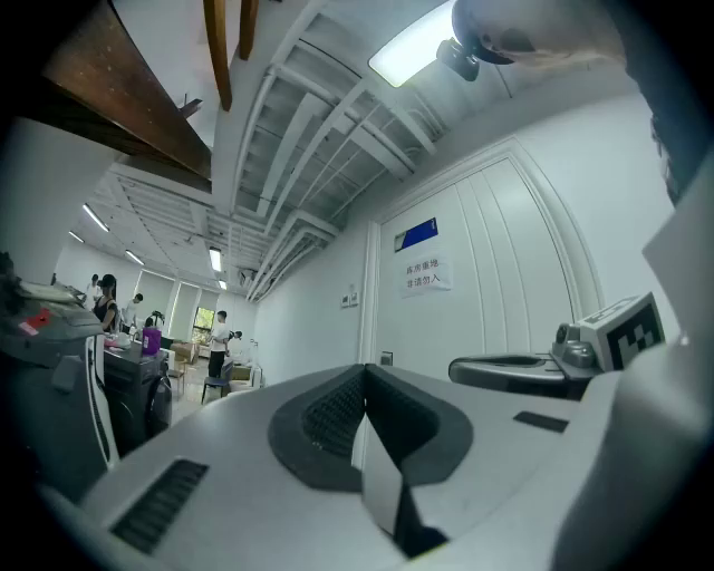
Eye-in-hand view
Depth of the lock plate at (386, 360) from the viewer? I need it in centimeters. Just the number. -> 82
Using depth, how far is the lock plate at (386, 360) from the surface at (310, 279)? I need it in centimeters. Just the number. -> 147
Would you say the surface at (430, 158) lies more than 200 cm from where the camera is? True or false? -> False.
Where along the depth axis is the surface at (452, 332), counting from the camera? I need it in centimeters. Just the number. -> 62
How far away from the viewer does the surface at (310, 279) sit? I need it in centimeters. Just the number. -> 200
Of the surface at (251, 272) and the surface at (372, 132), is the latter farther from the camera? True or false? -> False.
